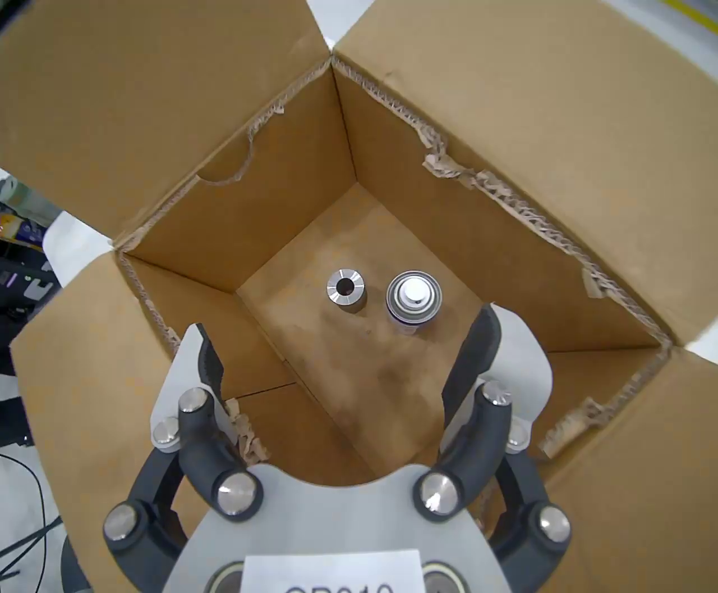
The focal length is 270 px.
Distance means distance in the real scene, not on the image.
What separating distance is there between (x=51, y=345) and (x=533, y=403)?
295mm

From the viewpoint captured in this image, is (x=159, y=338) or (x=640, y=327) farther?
(x=159, y=338)

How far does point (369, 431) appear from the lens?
11.76 inches

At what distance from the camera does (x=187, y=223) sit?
23.1 cm

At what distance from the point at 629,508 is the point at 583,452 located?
1.12 inches

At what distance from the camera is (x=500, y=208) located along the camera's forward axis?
171 mm

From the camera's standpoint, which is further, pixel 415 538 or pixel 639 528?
pixel 639 528

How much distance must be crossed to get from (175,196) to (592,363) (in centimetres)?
33.2

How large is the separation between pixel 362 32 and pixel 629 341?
0.282 metres

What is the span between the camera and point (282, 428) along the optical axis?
0.717ft

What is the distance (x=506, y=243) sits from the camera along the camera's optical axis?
192mm

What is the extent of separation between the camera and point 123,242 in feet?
0.678

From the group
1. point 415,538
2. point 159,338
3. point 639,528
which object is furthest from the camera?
point 159,338

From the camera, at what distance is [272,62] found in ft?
0.623

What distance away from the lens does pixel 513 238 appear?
0.182 metres

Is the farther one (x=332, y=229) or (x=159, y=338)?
(x=332, y=229)

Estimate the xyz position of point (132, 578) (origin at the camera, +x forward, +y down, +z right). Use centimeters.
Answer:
(5.9, 6.6, -5.3)

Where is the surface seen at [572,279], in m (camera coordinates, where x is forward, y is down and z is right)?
(0.162, -0.011, 0.134)

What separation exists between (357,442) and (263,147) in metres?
0.306

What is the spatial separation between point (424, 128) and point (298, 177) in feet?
0.481

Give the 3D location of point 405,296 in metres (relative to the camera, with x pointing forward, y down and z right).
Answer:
(0.205, 0.000, 0.038)

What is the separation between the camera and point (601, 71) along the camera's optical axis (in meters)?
0.145

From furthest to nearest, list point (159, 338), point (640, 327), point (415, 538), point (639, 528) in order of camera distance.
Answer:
point (159, 338) > point (640, 327) > point (639, 528) > point (415, 538)
